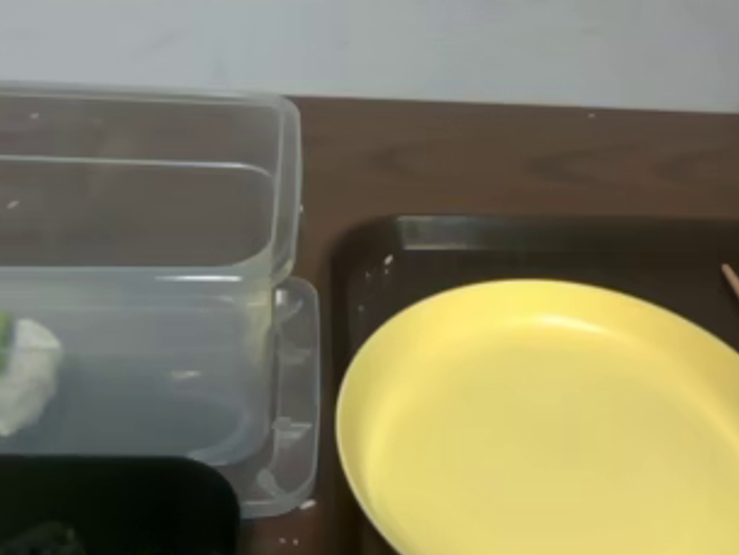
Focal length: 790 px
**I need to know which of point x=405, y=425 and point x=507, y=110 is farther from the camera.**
point x=507, y=110

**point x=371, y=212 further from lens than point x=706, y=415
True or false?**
true

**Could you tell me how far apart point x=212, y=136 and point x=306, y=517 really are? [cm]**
31.6 cm

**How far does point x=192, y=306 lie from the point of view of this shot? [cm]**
37.5 cm

